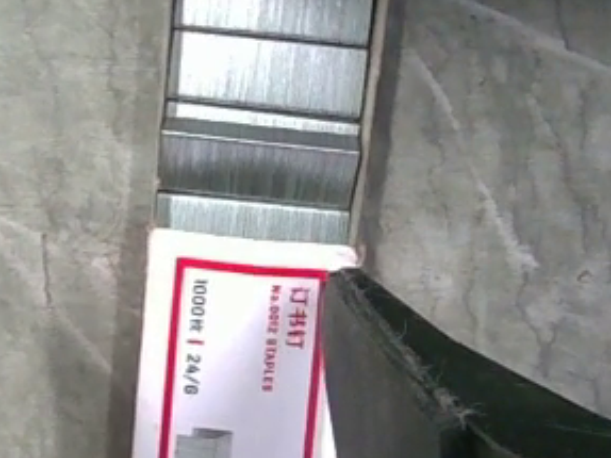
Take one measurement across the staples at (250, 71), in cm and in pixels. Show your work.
True size ≈ 3.2 cm
Edge pixels: (182, 64), (362, 85)
Size in the image = √((362 - 182)² + (85 - 64)²) = 181 px
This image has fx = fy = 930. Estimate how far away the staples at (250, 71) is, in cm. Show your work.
Depth = focal length · true size / size in the image = 930 · 3.2 / 181 = 16.4 cm
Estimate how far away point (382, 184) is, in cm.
17.4
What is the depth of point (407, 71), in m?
0.172
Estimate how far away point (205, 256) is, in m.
0.159
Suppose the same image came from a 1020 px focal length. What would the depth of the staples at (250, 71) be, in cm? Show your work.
Depth = focal length · true size / size in the image = 1020 · 3.2 / 181 = 18.0 cm
